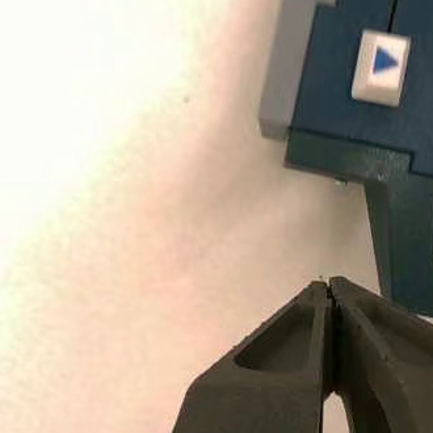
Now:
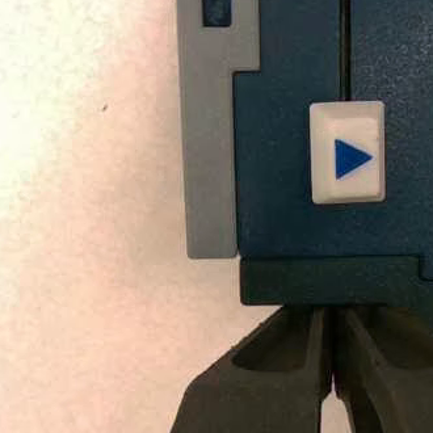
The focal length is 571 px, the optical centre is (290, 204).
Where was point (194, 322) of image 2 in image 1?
[238, 274]
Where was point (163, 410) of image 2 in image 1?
[205, 345]
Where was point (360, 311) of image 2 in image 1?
moved
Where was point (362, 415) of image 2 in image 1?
on the gripper
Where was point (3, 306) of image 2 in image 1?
[88, 247]
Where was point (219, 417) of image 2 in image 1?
on the gripper
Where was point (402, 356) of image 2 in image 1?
on the gripper
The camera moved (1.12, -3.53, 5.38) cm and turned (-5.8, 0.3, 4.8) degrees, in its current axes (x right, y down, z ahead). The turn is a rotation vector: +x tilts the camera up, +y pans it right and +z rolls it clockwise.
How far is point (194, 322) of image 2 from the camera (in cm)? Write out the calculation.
Same point in image 1: (238, 274)
Lens distortion: small
Without the rotation = (238, 274) rotated by (5.8, -0.3, -4.8) degrees = (239, 220)
Shift in y = 220 - 322 = -102 px
Pixels from centre = 220 - 204 = 16 px
Depth = (focal length * move down - pixels from centre * move ahead) / shift = (571 * (-3.53) - 16 * 5.38) / (-102) = (-2015.63 - 86.08) / (-102) = -2101.71 / (-102) = 20.6 cm
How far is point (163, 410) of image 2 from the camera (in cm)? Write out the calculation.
Same point in image 1: (205, 345)
Lens distortion: small
Without the rotation = (205, 345) rotated by (5.8, -0.3, -4.8) degrees = (213, 292)
Shift in y = 292 - 410 = -118 px
Pixels from centre = 292 - 204 = 88 px
Depth = (focal length * move down - pixels from centre * move ahead) / shift = (571 * (-3.53) - 88 * 5.38) / (-118) = (-2015.63 - 473.44) / (-118) = -2489.07 / (-118) = 21.1 cm
